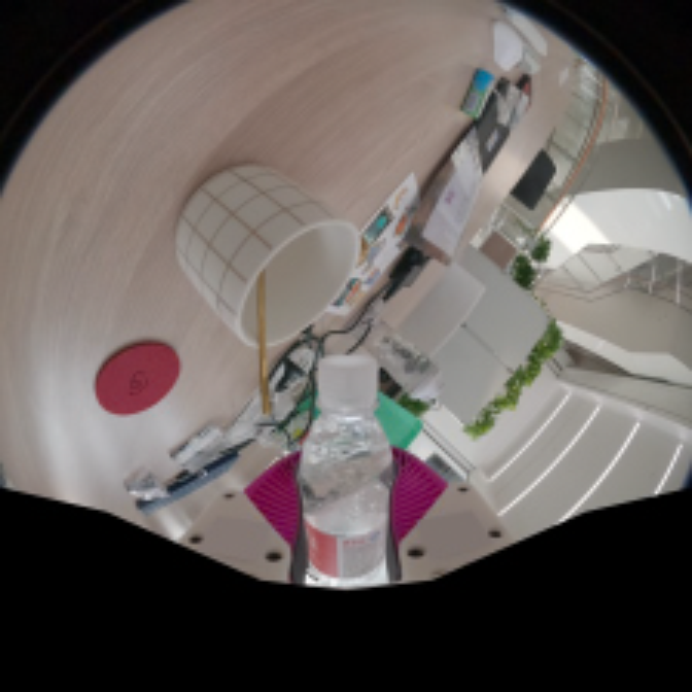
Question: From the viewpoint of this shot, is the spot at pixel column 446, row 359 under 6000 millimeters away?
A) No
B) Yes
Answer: B) Yes

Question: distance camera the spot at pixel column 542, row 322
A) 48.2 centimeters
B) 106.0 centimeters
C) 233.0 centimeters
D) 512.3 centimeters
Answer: C) 233.0 centimeters

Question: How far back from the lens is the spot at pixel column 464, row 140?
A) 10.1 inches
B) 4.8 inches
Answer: A) 10.1 inches

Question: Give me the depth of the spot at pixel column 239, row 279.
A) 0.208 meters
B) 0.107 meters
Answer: B) 0.107 meters

